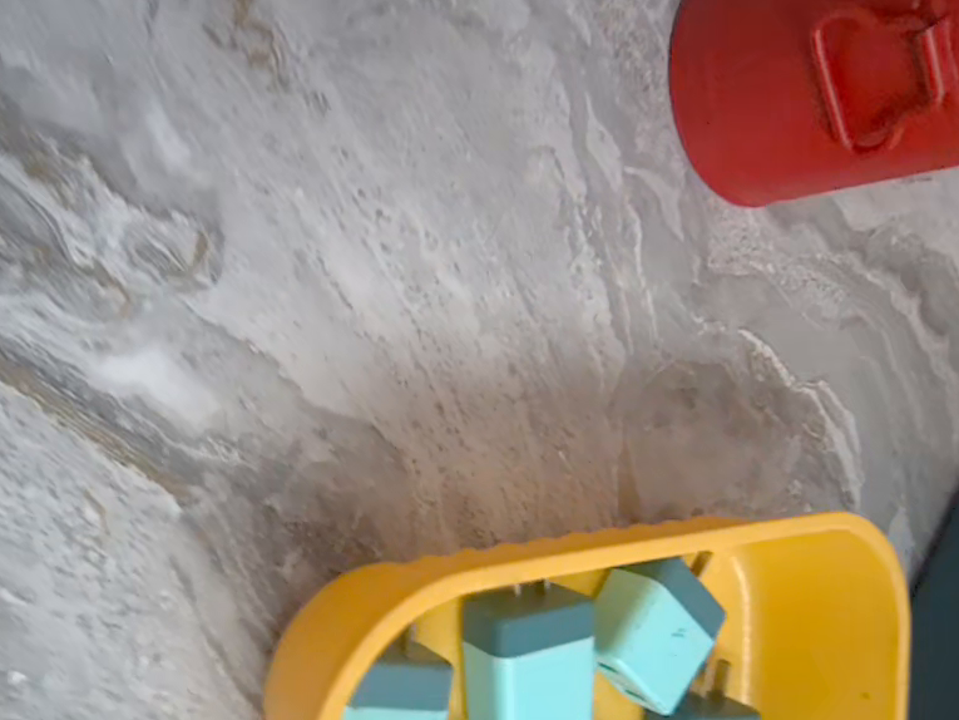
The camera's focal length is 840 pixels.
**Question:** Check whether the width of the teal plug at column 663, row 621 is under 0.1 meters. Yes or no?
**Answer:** Yes.

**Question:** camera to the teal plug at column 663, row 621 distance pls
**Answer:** 298 millimeters or so.

